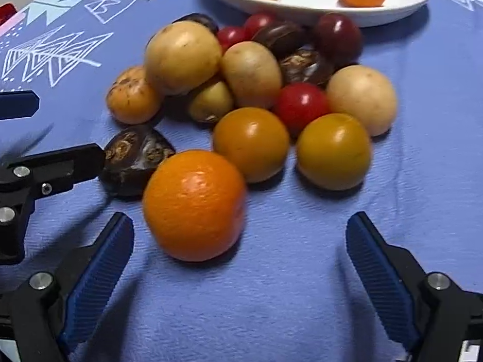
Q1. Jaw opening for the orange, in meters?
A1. 0.042

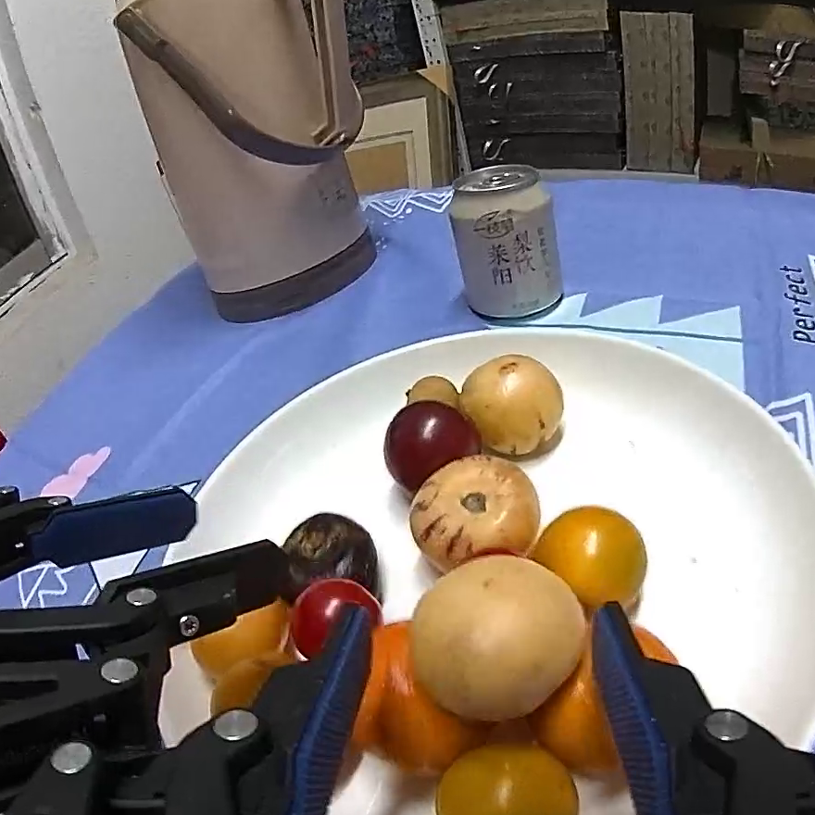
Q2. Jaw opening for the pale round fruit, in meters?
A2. 0.043

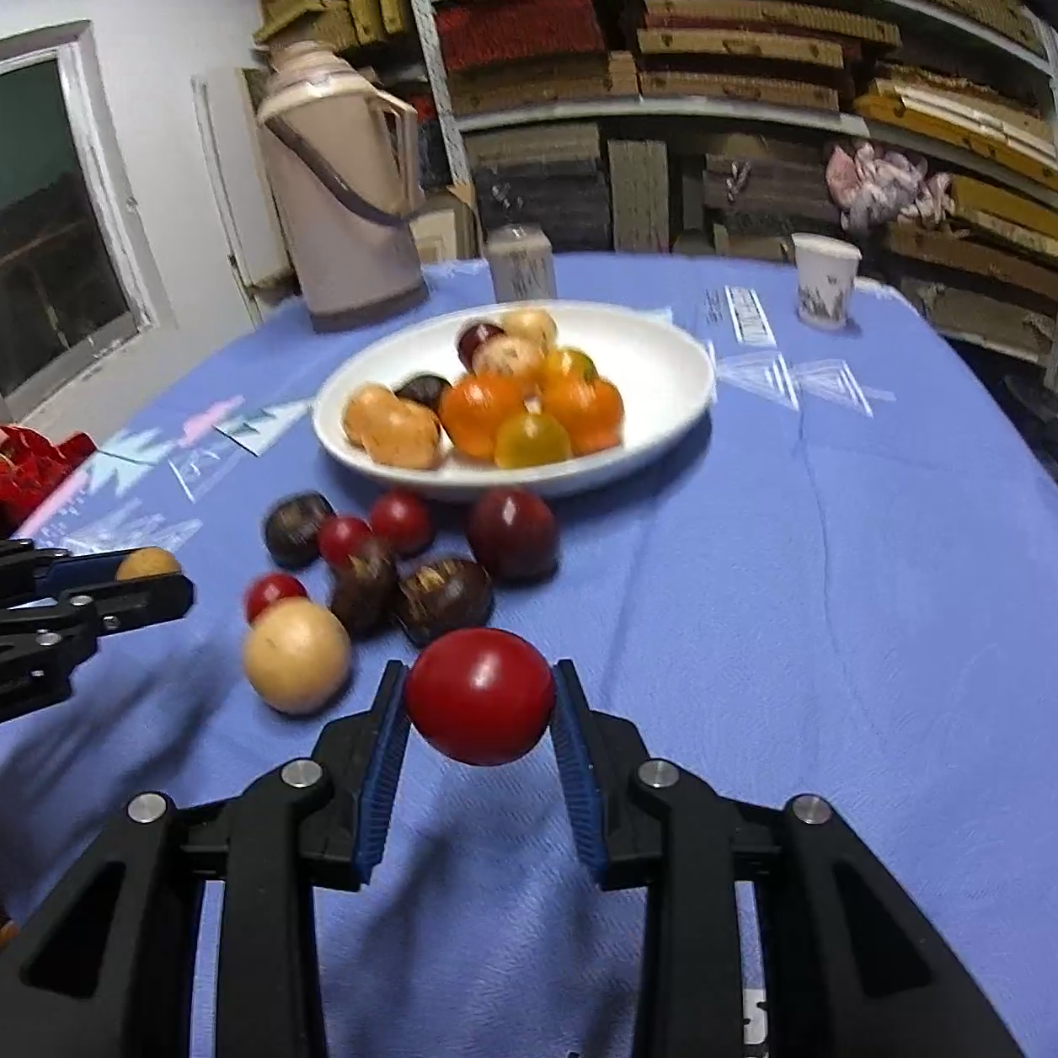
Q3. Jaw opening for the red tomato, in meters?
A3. 0.032

